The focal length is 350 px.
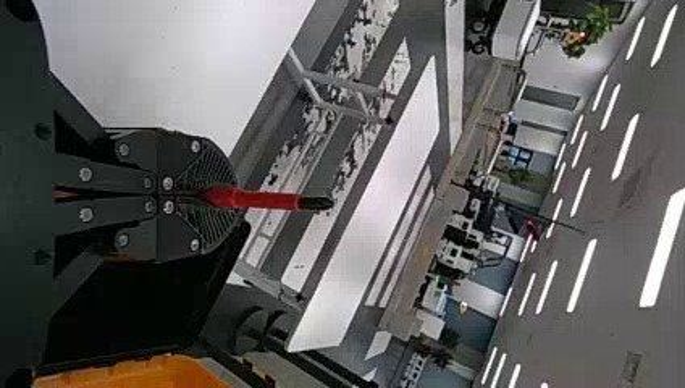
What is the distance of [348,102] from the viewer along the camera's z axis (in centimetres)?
244.2

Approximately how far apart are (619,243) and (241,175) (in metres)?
4.90

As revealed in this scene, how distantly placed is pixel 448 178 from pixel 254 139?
512.8cm

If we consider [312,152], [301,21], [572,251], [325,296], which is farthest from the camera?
[572,251]

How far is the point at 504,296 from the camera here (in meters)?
10.38

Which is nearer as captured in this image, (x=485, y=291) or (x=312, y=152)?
(x=312, y=152)

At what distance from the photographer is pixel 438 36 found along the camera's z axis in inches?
132.24

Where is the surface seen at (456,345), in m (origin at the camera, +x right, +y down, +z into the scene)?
(3.367, 4.751, 10.862)

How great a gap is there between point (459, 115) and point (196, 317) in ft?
19.40

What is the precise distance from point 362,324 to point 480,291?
681.9cm

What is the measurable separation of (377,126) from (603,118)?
625.9 centimetres

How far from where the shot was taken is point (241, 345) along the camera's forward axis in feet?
7.61

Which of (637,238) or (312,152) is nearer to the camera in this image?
(312,152)

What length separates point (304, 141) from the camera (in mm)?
2128

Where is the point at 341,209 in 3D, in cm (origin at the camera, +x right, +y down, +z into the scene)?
(-5.3, 14.2, 295.8)

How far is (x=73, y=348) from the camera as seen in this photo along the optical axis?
0.32m

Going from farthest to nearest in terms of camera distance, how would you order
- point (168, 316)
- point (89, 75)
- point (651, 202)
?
point (651, 202) → point (168, 316) → point (89, 75)

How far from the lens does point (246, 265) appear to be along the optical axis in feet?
5.77

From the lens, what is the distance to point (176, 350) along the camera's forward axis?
412 mm

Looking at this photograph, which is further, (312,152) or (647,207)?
(647,207)

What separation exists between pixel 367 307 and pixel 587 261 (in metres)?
3.37

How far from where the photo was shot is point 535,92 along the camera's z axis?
8.61 meters

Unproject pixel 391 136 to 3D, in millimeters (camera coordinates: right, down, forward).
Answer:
(157, -200, 1261)
